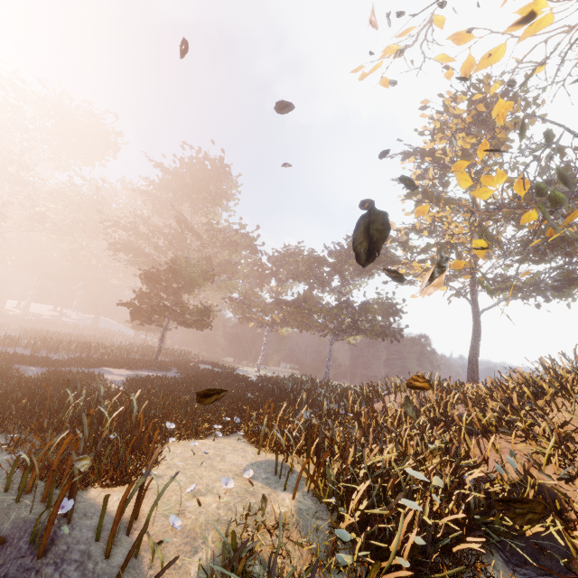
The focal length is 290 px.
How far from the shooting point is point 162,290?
24.4 metres

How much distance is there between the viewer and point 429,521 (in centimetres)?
566

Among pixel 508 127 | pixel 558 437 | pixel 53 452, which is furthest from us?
pixel 508 127

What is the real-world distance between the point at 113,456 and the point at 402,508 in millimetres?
6070

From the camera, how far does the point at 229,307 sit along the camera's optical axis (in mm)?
44094

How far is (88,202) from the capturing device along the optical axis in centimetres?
4309

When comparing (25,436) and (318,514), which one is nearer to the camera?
(318,514)

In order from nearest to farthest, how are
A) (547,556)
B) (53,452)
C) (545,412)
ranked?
(53,452) → (547,556) → (545,412)

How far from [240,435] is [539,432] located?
348 inches

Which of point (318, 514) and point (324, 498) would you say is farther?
point (324, 498)

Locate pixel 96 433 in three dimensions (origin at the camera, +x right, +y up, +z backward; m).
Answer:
(-4.68, -3.49, -7.01)

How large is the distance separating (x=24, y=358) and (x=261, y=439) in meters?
16.6

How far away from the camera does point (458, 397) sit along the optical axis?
13656 mm

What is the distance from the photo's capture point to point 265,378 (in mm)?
25469

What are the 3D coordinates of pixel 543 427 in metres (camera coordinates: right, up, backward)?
(7.33, -4.00, -8.34)

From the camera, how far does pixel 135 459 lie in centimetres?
634

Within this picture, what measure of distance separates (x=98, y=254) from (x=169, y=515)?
75.4 meters

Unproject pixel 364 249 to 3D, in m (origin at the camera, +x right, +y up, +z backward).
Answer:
(0.48, 0.25, -1.84)

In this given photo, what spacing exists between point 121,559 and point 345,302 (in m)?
29.3

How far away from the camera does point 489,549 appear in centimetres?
611

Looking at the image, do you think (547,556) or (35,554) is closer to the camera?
(35,554)

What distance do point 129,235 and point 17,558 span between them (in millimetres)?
32601

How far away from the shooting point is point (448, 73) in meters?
11.1
